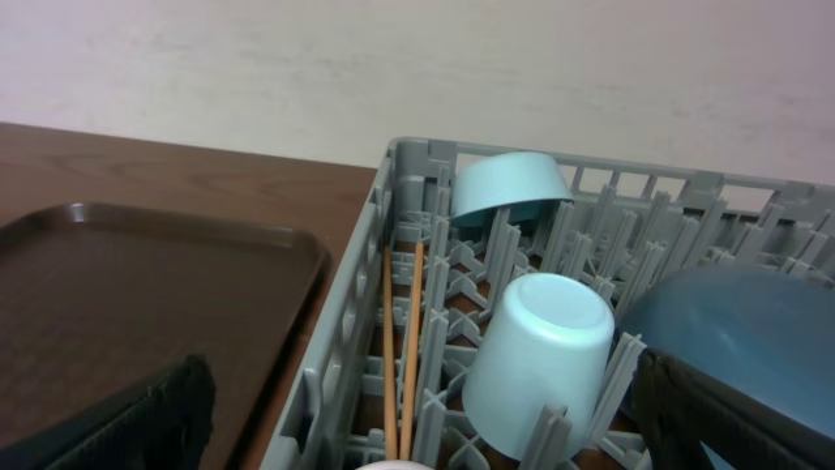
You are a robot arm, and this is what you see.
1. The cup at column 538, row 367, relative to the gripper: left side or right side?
Pretty sure it's right.
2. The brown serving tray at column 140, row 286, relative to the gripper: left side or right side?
Pretty sure it's left.
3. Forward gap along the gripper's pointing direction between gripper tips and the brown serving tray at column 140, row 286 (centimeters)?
23.3 cm along the approach axis.
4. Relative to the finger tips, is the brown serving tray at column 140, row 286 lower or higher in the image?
The brown serving tray at column 140, row 286 is higher in the image.
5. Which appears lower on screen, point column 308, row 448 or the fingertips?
Point column 308, row 448 is lower in the 2D image.
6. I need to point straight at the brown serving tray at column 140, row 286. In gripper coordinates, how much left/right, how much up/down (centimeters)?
Move 23.4 cm left and 11.9 cm down.
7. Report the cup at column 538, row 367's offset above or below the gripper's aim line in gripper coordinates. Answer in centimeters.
The gripper should go 7.4 cm down.
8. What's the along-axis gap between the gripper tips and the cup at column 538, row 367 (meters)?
The cup at column 538, row 367: 0.088 m.
